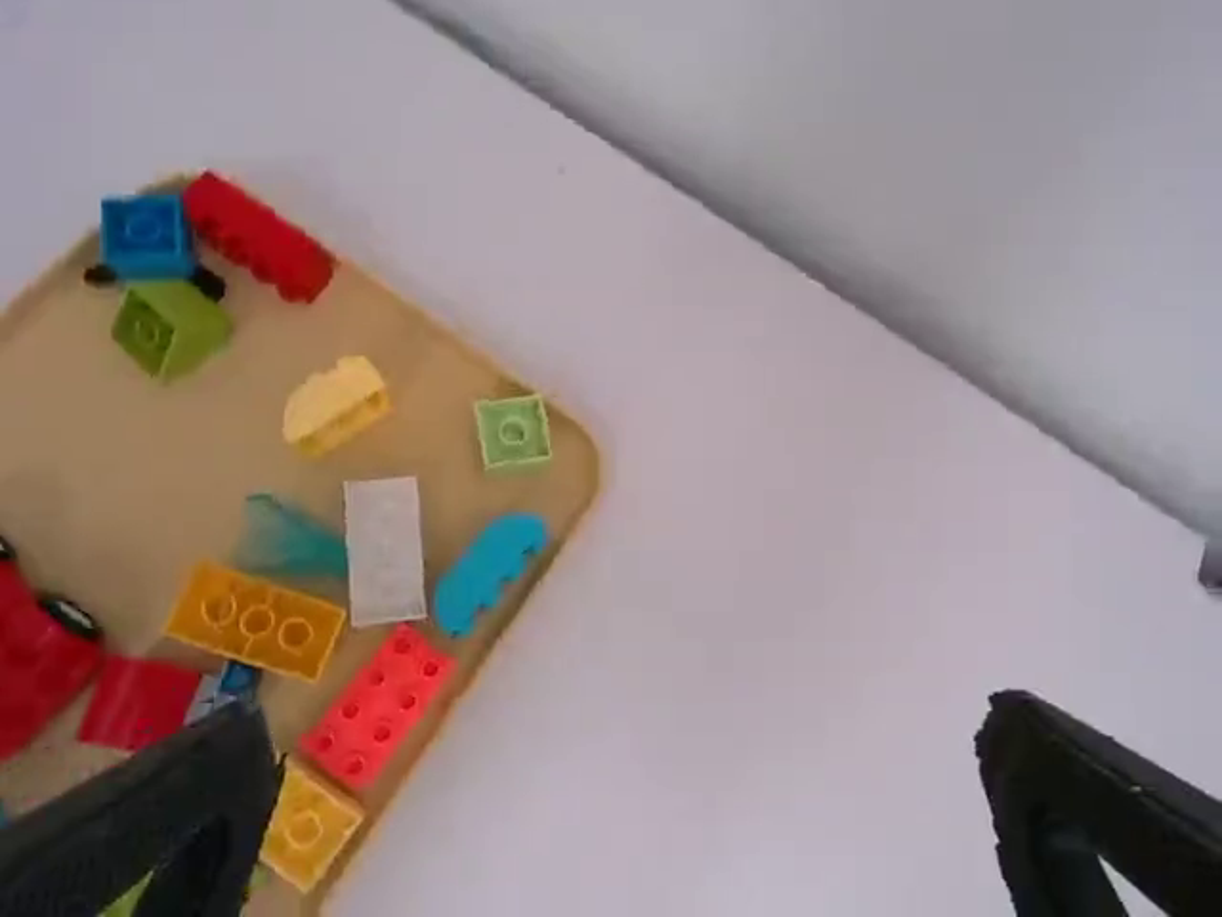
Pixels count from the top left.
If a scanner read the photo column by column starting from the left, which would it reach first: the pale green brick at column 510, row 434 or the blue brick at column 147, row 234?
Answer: The blue brick.
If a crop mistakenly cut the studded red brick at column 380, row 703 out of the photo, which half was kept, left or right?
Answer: Right.
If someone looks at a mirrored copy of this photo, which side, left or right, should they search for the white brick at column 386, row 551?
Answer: Right.
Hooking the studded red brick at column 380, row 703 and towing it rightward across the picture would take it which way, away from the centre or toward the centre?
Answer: Toward the centre.
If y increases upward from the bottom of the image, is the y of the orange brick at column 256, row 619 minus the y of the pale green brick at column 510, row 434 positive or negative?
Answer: Negative.
